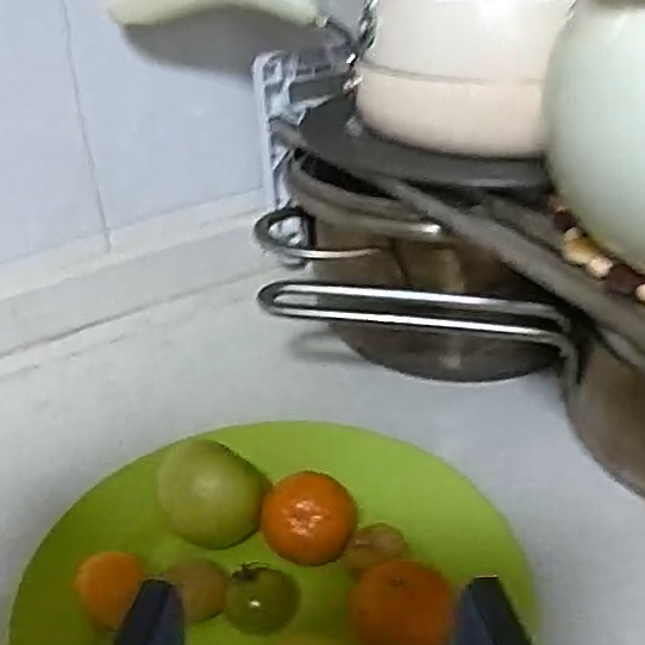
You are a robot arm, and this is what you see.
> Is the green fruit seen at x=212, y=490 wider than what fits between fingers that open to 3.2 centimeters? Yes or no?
Yes.
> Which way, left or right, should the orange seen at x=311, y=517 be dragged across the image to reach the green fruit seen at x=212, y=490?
left
